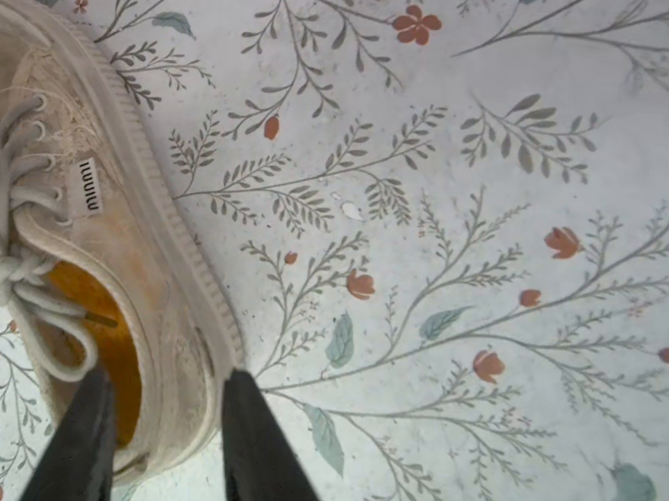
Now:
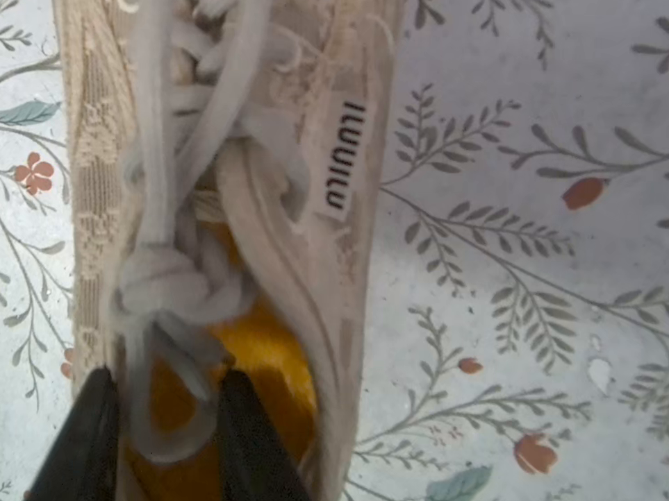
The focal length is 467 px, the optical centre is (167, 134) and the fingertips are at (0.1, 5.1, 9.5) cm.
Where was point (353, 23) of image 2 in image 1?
[70, 134]
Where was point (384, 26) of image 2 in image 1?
[85, 126]
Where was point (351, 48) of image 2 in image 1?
[72, 144]
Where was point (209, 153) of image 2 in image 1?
[3, 220]
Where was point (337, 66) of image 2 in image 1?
[71, 154]
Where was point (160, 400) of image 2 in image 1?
[55, 347]
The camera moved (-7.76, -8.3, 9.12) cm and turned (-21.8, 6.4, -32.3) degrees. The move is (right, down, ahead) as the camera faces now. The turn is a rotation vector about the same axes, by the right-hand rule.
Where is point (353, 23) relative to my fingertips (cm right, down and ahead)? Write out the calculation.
In image 1: (70, 134)
Lens distortion: small
Corrected for the turn = (70, 134) rotated by (21.8, -6.4, 32.3) degrees = (74, -123)
Shift in x = 74 - 353 = -279 px
Pixels from centre = 74 - 167 = -93 px
Depth = (focal length * move right - pixels from centre * move ahead) / shift = (467 * (-7.76) - (-93) * 9.12) / (-279) = (-3623.92 - (-848.16)) / (-279) = -2775.76 / (-279) = 9.9 cm
Right of the camera: about 4.0 cm
Down from the camera: about -2.2 cm
From the fingertips = (right, down, depth) - fingertips = (4.0, -2.2, 9.9) - (0.1, 5.1, 9.5) = (3.9, -7.3, 0.4) cm
Would the fingertips close on that exact spot? no
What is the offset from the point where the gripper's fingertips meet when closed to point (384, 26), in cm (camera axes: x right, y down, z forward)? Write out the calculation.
In image 1: (85, 126)
Lens distortion: small
Corrected for the turn = (85, 126) rotated by (21.8, -6.4, 32.3) degrees = (94, -121)
Shift in x = 94 - 384 = -290 px
Pixels from centre = 94 - 167 = -73 px
Depth = (focal length * move right - pixels from centre * move ahead) / shift = (467 * (-7.76) - (-73) * 9.12) / (-290) = (-3623.92 - (-665.76)) / (-290) = -2958.16 / (-290) = 10.2 cm
Right of the camera: about 4.8 cm
Down from the camera: about -2.2 cm
From the fingertips = (right, down, depth) - fingertips = (4.8, -2.2, 10.2) - (0.1, 5.1, 9.5) = (4.7, -7.3, 0.7) cm
Would the fingertips close on that exact spot? no
